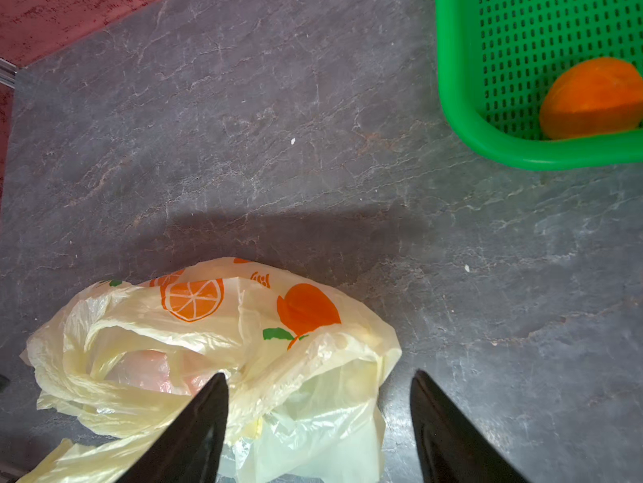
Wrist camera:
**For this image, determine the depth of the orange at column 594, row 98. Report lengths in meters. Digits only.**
0.197

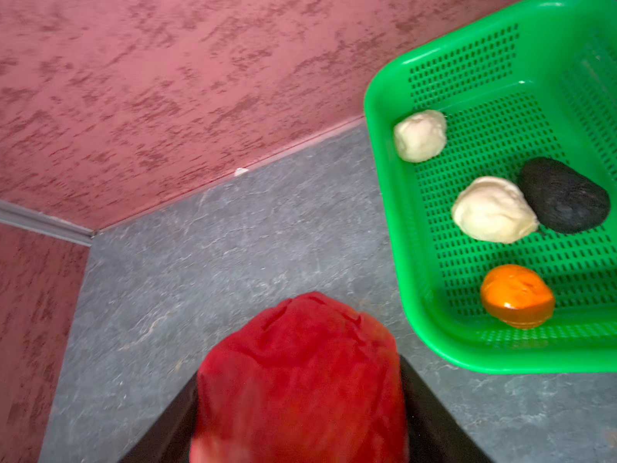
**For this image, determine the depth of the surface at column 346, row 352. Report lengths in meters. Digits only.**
0.079

